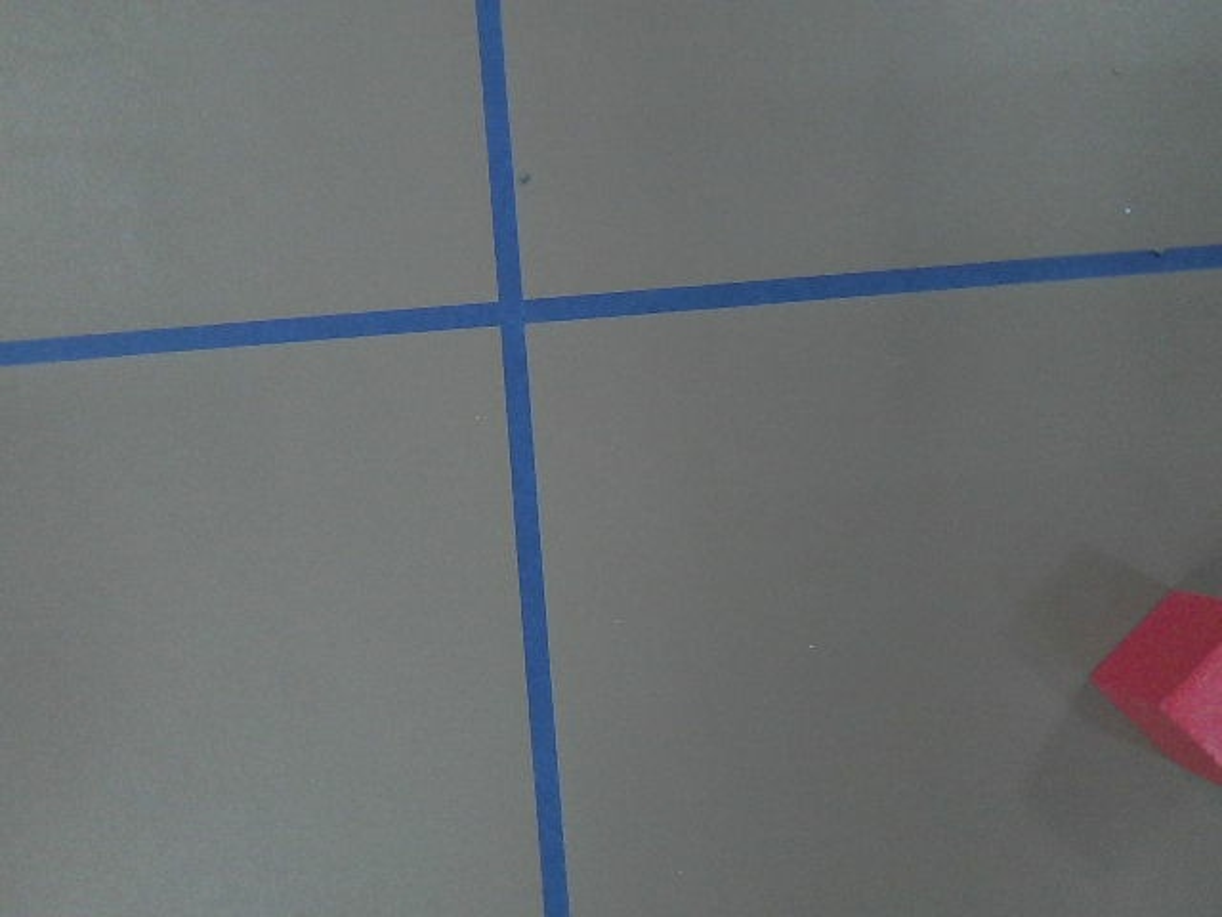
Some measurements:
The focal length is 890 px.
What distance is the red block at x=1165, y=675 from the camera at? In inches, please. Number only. 12.8
